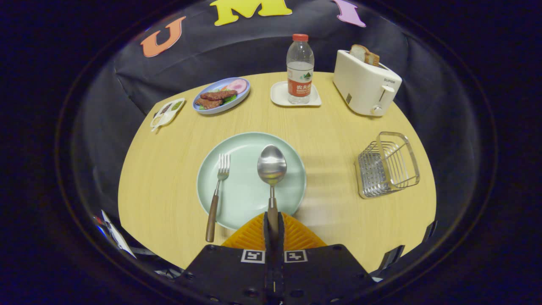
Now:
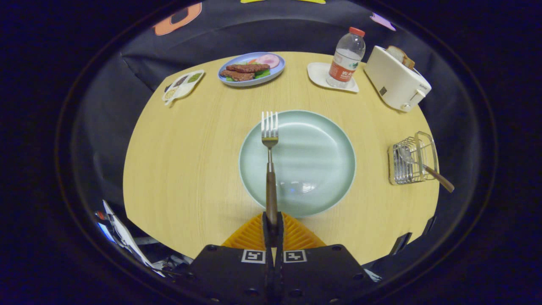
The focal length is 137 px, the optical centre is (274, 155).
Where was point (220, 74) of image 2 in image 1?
[195, 103]
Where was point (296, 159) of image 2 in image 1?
[248, 180]
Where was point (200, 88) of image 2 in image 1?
[180, 116]
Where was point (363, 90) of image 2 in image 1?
[329, 101]
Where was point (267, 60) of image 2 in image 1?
[236, 85]
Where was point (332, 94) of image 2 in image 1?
[293, 112]
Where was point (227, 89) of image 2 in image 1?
[200, 117]
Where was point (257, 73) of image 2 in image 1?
[225, 100]
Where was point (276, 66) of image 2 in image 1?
[243, 90]
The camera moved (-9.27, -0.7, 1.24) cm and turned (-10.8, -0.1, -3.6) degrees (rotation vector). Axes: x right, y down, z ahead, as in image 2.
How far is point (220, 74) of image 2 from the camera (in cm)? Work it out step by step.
Match in image 1: (195, 103)
Lens distortion: too large to triangulate
Depth by eye ≈ 31.9 cm
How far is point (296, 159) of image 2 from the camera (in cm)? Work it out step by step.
Match in image 1: (248, 180)
Lens distortion: small
Without the rotation = (248, 180) rotated by (10.8, 0.1, 3.6) degrees = (248, 152)
Shift in x = 248 − 296 = -48 px
Pixels from centre = 248 − 274 = -26 px
Depth = (focal length × move right − pixels from centre × move ahead) ÷ shift = (137 × (-9.27) − (-26) × 1.24) ÷ (-48) = (-1269.99 − (-32.24)) ÷ (-48) = -1237.75 ÷ (-48) = 25.8 cm
